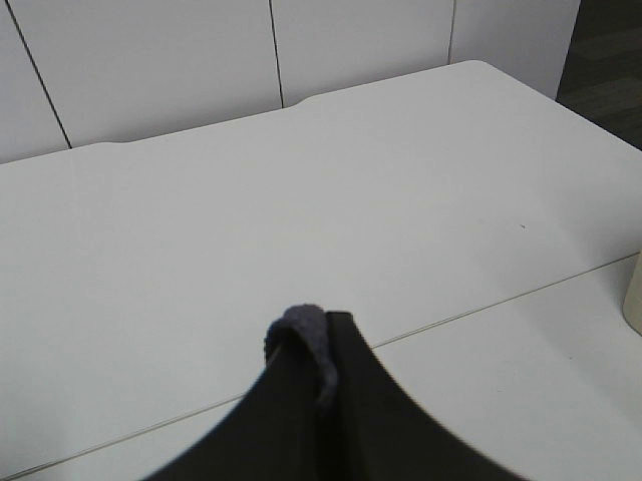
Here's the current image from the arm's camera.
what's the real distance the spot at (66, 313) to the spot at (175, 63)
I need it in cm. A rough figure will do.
The distance is about 49 centimeters.
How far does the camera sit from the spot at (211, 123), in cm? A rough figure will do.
It's 99 centimeters away.
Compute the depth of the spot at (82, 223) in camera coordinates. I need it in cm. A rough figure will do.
Roughly 73 centimeters from the viewpoint.
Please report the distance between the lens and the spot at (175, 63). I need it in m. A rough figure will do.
0.89 meters.
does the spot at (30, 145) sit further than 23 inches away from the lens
Yes
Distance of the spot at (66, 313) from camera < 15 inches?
No
